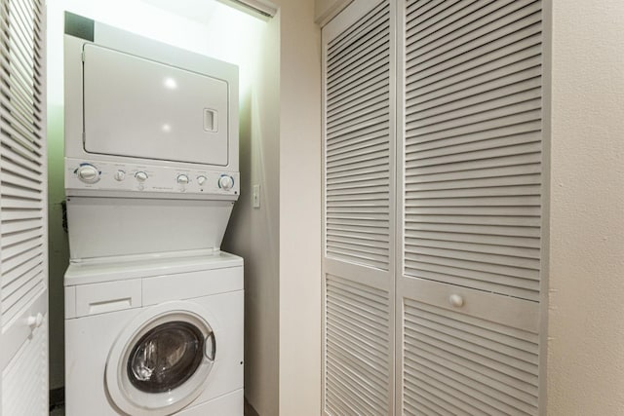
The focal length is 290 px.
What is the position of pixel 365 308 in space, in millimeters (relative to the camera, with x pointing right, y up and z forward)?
(260, -491, 1415)

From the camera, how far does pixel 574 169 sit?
0.73 m

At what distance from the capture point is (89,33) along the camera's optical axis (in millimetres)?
1318

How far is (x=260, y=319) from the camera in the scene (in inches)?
67.5

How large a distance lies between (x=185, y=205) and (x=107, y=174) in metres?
0.39

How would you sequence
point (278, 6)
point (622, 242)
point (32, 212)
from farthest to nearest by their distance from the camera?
1. point (278, 6)
2. point (32, 212)
3. point (622, 242)

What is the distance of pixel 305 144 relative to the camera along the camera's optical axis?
1.61m

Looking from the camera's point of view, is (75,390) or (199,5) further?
(199,5)

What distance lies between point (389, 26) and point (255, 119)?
892 millimetres

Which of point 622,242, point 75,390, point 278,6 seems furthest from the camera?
point 278,6

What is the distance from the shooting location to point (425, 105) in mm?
1122

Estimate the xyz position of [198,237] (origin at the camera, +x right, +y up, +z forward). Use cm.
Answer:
(-68, -18, 174)

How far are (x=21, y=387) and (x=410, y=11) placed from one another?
183 cm

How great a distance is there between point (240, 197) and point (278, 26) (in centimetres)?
103

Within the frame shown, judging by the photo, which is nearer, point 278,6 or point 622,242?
point 622,242

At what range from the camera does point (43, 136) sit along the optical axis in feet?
3.45

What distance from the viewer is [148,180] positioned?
144 centimetres

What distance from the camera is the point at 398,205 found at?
122 centimetres

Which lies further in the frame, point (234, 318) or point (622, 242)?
point (234, 318)

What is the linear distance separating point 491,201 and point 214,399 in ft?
5.22

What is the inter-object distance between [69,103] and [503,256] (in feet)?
5.95

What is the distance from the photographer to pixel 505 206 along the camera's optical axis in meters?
0.90

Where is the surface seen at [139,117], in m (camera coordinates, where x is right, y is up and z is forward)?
(-0.85, 0.45, 1.43)
